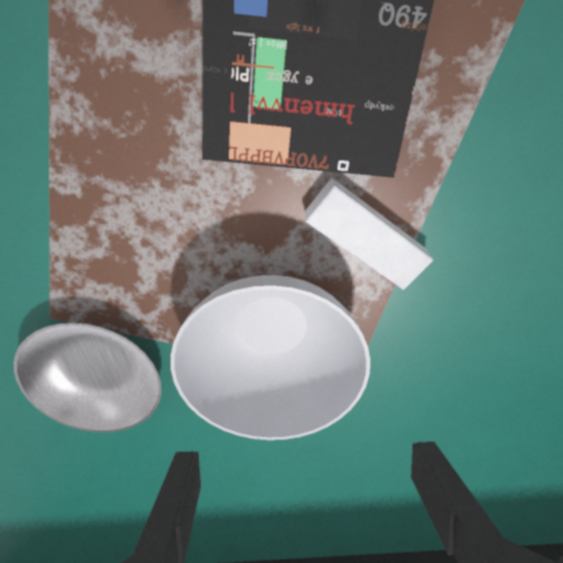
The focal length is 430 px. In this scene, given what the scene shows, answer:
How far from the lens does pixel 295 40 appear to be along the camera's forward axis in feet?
0.987

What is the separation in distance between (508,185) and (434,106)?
99mm

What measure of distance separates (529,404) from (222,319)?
0.370 m

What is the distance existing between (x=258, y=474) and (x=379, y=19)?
20.41 inches

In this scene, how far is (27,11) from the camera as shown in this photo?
31.1cm

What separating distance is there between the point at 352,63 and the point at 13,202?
0.310 meters

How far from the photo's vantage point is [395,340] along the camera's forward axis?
0.456m

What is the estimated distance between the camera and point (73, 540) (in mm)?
641

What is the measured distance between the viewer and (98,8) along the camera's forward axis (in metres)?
0.309

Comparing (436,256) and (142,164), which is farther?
(436,256)

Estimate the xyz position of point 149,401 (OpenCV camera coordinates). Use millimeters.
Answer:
(-145, 132, 471)

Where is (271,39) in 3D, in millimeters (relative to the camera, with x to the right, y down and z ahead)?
(-7, -169, 301)

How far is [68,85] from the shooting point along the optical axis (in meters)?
0.335

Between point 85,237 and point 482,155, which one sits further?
point 85,237

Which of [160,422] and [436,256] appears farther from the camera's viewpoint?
[160,422]

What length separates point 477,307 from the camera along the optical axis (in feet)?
1.427

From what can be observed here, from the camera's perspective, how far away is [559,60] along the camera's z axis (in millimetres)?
325
